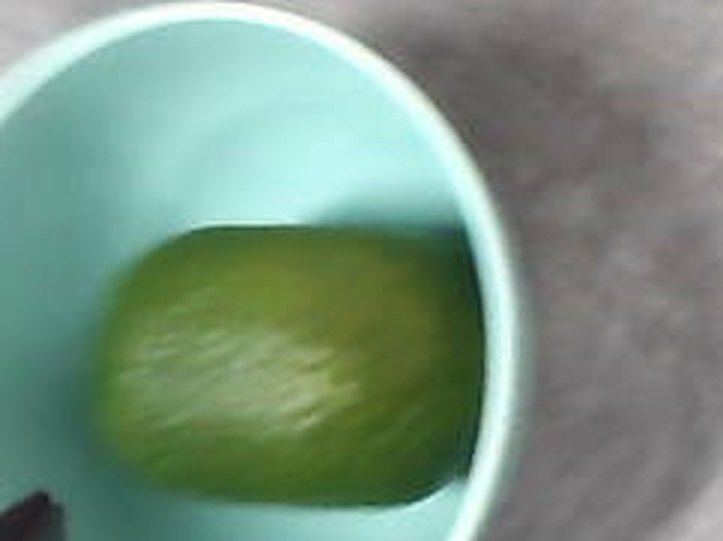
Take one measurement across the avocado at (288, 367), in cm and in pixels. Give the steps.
True size ≈ 4.7 cm
Edge pixels: (288, 225), (288, 503)
Size in pixels = 503 - 225 = 278 px
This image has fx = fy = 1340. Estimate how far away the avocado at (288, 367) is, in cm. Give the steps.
Depth = focal length * true size / size in pixels = 1340 * 4.7 / 278 = 22.7 cm
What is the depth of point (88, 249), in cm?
26.4
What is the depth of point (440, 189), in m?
0.252
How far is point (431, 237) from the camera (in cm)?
25.0
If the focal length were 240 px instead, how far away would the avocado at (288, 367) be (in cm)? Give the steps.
Depth = focal length * true size / size in pixels = 240 * 4.7 / 278 = 4.1 cm
